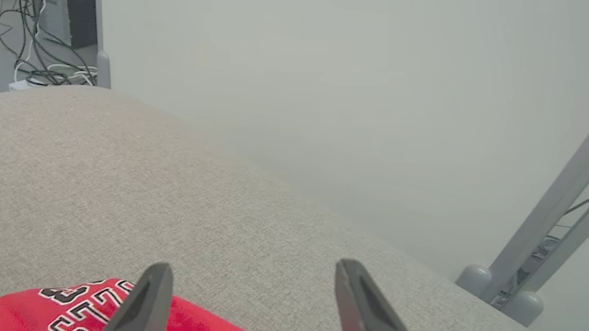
### Need to know if point [312, 282] is further from the camera than point [553, 159].
(A) Yes
(B) No
B

### Which of the two, point [241, 308] or point [6, 300], is further from the camera?
(A) point [241, 308]
(B) point [6, 300]
A

### I'd like the distance from the camera to point [109, 272].
(A) 10.4 in
(B) 6.2 in
(C) 28.7 in
(D) 17.3 in
A

### Given point [70, 268] and point [432, 315], return the one farther from the camera.
(A) point [70, 268]
(B) point [432, 315]
B

